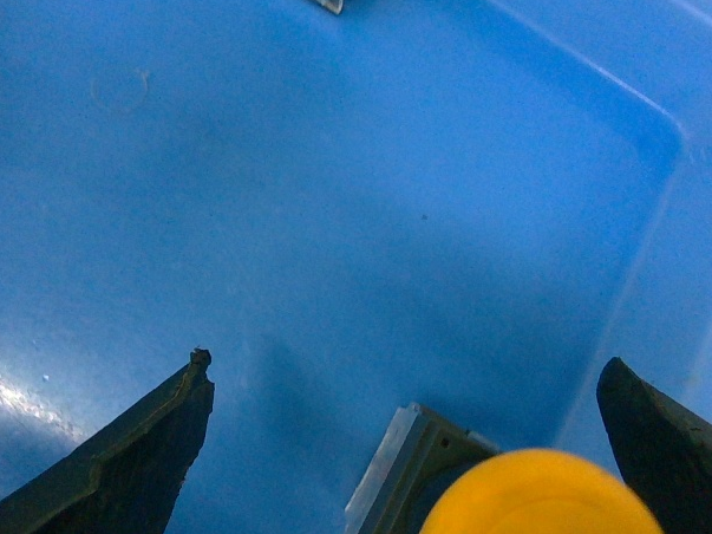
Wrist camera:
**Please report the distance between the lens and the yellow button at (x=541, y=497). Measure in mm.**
65 millimeters

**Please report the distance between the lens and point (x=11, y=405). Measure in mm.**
119 millimeters

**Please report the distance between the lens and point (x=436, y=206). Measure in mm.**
149 millimeters

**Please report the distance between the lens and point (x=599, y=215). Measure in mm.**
158 millimeters

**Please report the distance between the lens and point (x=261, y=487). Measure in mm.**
123 millimeters

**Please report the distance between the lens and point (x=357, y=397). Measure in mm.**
132 millimeters

